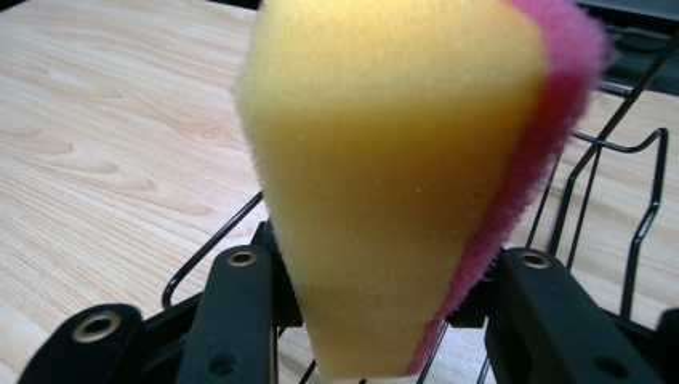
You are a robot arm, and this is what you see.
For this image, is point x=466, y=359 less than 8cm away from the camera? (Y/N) N
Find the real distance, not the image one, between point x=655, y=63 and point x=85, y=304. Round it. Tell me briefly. The 3D distance between point x=655, y=63 and point x=85, y=304 comes to 30cm.
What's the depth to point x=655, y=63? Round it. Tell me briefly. Point x=655, y=63 sits 15cm from the camera.
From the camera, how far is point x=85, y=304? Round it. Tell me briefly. Point x=85, y=304 sits 18cm from the camera.
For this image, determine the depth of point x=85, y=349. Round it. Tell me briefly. The camera is separated from point x=85, y=349 by 5cm.
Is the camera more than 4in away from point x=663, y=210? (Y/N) Y
